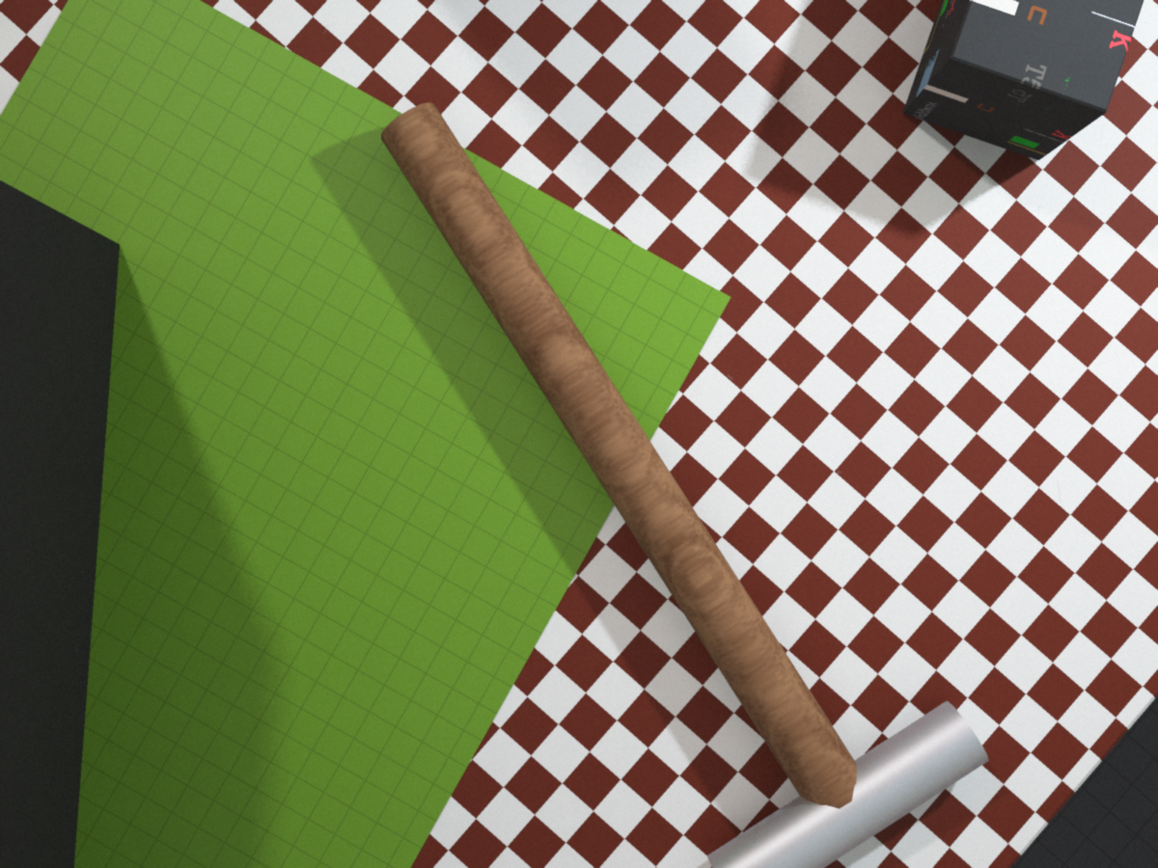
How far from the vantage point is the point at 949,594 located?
1.714 ft

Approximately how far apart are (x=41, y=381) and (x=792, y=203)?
0.292m

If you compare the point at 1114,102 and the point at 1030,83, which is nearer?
the point at 1030,83

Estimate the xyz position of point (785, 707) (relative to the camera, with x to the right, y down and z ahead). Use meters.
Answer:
(0.077, 0.103, 0.495)

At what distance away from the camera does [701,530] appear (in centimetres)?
50.2

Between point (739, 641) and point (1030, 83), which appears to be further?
point (739, 641)

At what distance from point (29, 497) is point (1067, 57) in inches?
15.44

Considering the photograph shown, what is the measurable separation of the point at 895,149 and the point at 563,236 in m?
0.138

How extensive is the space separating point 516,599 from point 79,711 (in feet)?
0.575

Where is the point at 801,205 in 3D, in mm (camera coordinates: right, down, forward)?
(89, -92, 529)

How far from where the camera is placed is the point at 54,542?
47.9 centimetres

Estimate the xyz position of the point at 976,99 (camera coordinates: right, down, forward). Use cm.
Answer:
(14.8, -12.4, 49.0)

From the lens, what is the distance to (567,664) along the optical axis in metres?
0.521

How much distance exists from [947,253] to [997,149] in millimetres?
47

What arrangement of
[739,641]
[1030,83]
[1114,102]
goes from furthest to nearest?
[1114,102] > [739,641] > [1030,83]

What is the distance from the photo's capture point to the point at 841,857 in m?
0.518

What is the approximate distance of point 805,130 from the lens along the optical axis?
0.530 metres

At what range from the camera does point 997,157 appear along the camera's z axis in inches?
20.86

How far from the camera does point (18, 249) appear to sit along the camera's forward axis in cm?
43.5

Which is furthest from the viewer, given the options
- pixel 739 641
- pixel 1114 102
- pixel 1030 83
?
pixel 1114 102

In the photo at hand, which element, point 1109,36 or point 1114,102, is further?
point 1114,102

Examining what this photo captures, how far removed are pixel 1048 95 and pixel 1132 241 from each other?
95 millimetres

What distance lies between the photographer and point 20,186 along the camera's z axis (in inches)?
20.80
